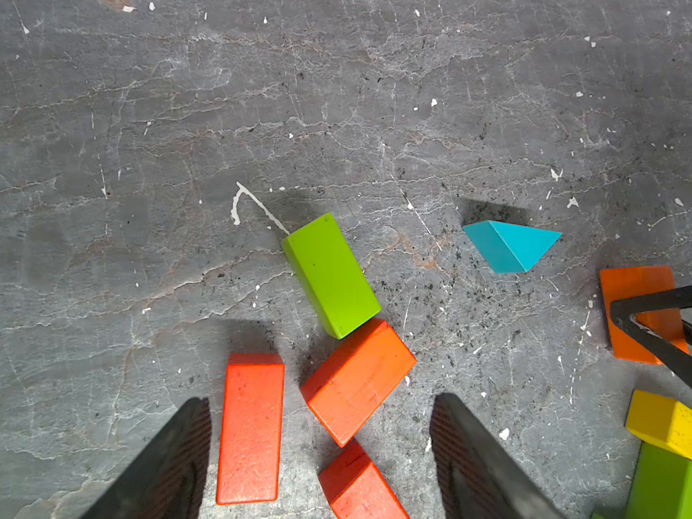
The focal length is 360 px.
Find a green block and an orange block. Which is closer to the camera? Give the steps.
Green block: at (320, 254), depth: about 20.0 cm
Orange block: at (252, 404), depth: about 17.9 cm
Compare the depths: 17.9 < 20.0
Closer to the camera: orange block
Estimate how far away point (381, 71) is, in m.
0.261
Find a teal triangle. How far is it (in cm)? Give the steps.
Pixel: (512, 246)
Endpoints: (506, 272), (513, 224)
Size in the image = sqrt((513 - 506)^2 + (272 - 224)^2) = 49 px
Real size: about 3.1 cm
Depth = focal length * real size / size in the image = 360 * 3.1 / 49 = 22.8 cm
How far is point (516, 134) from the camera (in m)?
0.279
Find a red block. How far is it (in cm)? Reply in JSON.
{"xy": [370, 513], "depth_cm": 18.4}
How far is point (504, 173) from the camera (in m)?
0.270
